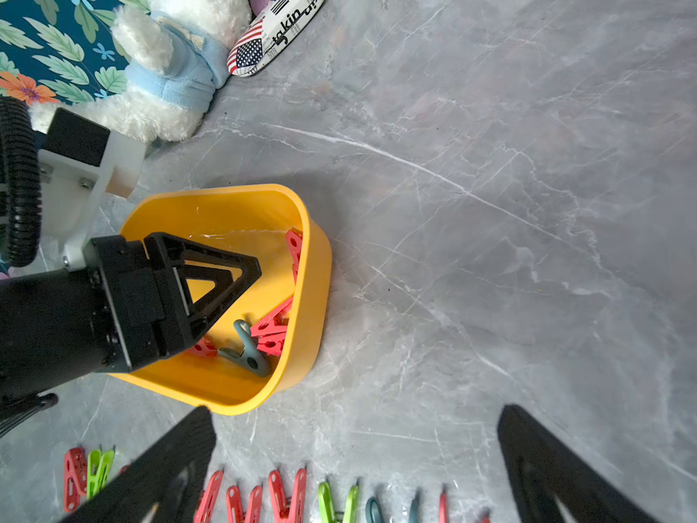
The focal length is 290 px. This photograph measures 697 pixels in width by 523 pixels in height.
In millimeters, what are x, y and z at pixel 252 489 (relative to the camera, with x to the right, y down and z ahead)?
(-82, 180, 252)

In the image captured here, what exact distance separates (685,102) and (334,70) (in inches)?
11.99

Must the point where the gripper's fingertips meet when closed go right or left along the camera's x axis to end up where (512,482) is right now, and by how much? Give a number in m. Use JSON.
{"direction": "right", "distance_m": 0.047}

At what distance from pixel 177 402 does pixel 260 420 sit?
11.1 cm

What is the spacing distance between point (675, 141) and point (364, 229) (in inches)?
8.77

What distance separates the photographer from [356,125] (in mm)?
305

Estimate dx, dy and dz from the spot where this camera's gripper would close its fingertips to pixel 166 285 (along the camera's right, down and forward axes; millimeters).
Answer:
(-100, -37, 63)

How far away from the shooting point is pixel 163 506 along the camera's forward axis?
0.083 meters

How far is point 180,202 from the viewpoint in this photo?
29.9 cm

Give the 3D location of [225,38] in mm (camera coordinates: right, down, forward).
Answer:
(-156, -264, 365)

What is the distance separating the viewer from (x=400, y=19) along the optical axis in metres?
0.318

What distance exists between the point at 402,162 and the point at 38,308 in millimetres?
259

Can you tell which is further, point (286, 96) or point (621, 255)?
point (286, 96)

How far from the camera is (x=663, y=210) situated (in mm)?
188

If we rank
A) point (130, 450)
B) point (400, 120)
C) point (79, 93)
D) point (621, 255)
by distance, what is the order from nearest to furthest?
point (621, 255) → point (400, 120) → point (130, 450) → point (79, 93)

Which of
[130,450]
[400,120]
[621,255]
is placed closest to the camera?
[621,255]

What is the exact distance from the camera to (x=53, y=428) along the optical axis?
378 mm

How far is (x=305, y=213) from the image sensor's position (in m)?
0.219

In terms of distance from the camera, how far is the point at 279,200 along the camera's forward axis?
254mm

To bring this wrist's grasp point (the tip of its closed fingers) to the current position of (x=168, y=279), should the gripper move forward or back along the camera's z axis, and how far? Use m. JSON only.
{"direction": "forward", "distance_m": 0.064}

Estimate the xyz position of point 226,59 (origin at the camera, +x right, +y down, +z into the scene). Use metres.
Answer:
(-0.162, -0.250, 0.382)

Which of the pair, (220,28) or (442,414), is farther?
(220,28)

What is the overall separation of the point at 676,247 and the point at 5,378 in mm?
353

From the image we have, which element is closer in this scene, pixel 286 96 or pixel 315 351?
pixel 315 351

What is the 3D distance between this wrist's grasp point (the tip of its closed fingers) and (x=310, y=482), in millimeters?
181

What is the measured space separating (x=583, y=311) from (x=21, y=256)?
1.016 ft

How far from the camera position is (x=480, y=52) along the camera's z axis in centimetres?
26.9
